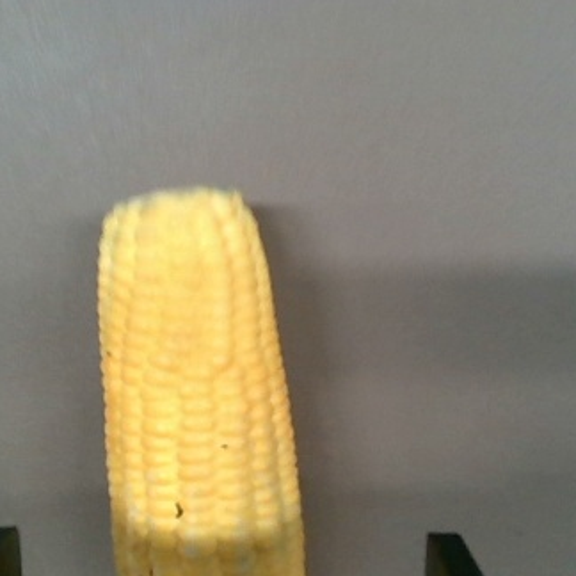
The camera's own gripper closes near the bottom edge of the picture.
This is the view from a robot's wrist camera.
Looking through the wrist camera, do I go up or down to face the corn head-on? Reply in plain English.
In the picture, up.

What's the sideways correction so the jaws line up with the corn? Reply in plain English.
About 0.7 cm left.

